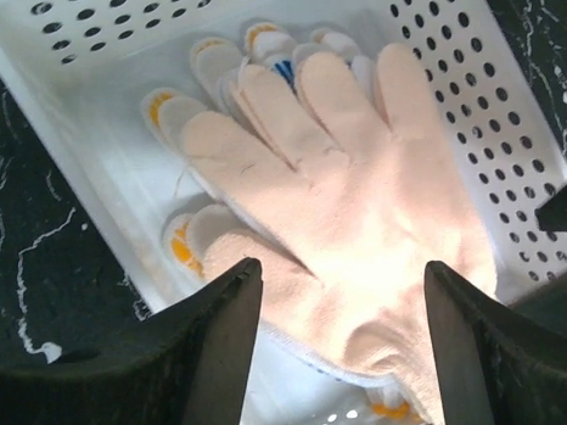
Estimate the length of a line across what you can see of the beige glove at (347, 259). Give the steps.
Physical size ~ 16.4 cm
Edges: (303, 64), (374, 375)
Size in pixels = sqrt((374 - 303)**2 + (375 - 64)**2) = 319 px
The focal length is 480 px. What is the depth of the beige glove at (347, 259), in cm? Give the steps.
Depth = focal length * physical size / size in pixels = 480 * 16.4 / 319 = 24.7 cm
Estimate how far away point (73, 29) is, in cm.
20.7
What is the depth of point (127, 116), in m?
0.25
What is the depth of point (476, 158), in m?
0.31
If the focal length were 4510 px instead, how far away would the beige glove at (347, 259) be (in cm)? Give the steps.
Depth = focal length * physical size / size in pixels = 4510 * 16.4 / 319 = 231.9 cm
